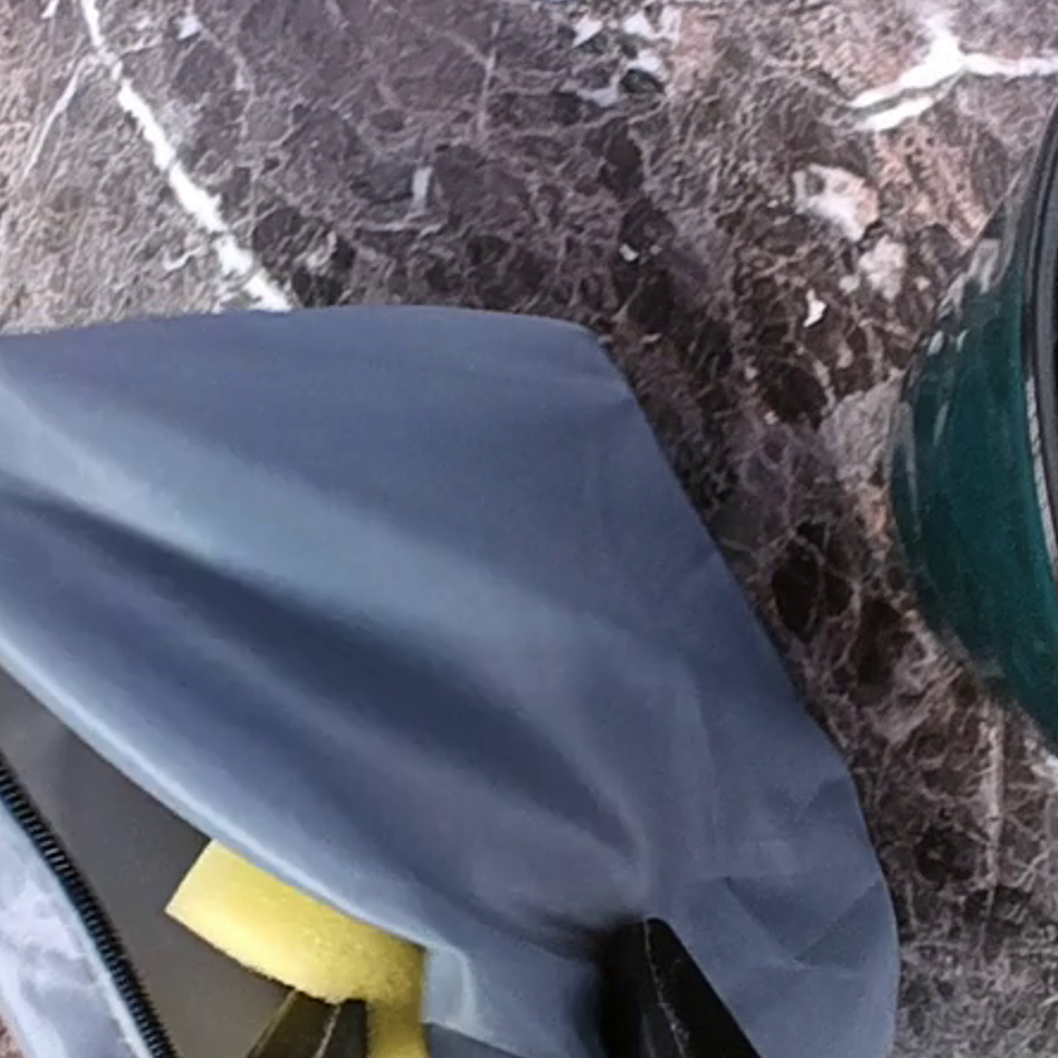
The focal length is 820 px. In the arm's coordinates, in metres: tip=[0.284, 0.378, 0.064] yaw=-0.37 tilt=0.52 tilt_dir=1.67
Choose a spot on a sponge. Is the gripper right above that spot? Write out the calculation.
Sponge: at (275, 930)
Spot straight below the gripper: (502, 959)
Gap right in the picture ≈ -0.018 m
Gap up in the picture ≈ 0.011 m
Picture right, in the arm's axes = (cos(yaw), sin(yaw)) = (cos(-0.37), sin(-0.37)) = (0.932, -0.362)
Picture up, in the arm's axes = (-sin(yaw), cos(yaw)) = (0.362, 0.932)
Move = gap right × picture right + gap up × picture up = -0.018 × (0.932, -0.362) + 0.011 × (0.362, 0.932) = (-0.013, 0.017) m
New position = tip + move = (0.284, 0.378) + (-0.013, 0.017) = (0.271, 0.395) m
Length of the move = √((-0.013)² + 0.017²) = 0.021 m
Lined up (within 0.02 m)? 0.021 ≥ 0.02, so no
